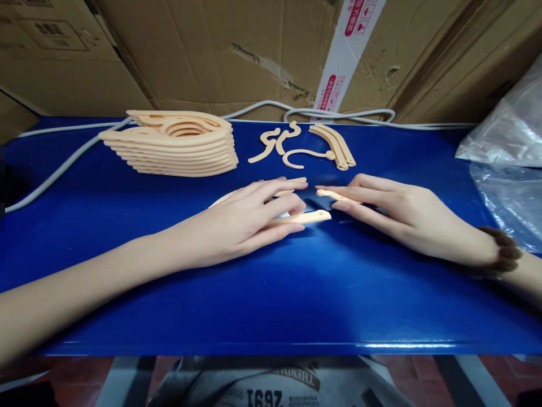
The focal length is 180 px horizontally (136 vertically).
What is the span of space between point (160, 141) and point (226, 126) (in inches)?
2.80

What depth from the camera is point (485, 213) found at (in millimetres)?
239

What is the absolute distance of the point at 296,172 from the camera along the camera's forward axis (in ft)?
0.850

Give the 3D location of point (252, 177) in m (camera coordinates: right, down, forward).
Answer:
(-0.026, -0.049, 0.256)

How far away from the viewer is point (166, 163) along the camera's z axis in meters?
0.219

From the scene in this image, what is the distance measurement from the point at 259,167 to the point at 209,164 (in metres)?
0.072

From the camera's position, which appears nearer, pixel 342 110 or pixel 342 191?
pixel 342 191

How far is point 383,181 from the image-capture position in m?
0.179

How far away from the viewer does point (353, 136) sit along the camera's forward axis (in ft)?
1.266

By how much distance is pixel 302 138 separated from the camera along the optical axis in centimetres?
30.2

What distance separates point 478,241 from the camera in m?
0.150

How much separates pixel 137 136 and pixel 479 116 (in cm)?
53.4

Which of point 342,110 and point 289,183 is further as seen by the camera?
point 342,110

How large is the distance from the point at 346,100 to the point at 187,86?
0.861 feet

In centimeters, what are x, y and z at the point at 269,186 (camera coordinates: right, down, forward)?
(-0.1, -2.2, 17.8)

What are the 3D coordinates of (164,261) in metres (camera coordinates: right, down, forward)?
(-0.081, 0.059, 0.140)

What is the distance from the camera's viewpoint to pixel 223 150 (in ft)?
0.688

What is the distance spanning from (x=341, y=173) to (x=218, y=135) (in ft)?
0.572

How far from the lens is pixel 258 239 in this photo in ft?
0.520

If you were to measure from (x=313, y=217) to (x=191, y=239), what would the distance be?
0.111m
